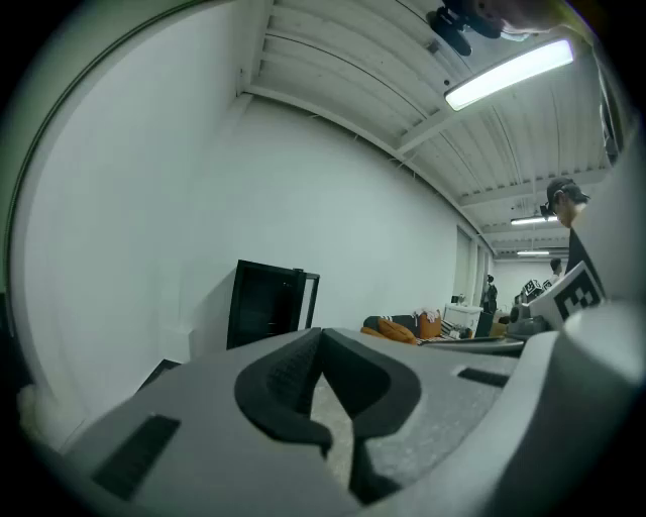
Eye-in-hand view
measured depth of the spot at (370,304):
161.6 cm
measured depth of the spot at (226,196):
104.9 cm
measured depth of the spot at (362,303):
156.9 cm
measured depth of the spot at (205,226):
98.8 cm
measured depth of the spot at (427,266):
206.5 cm
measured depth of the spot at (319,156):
136.6 cm
